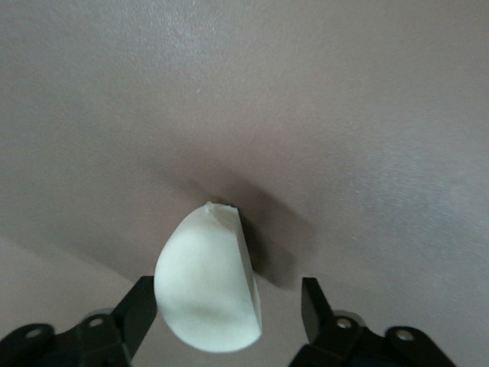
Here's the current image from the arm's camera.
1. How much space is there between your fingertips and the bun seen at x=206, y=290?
Roughly 4.8 centimeters.
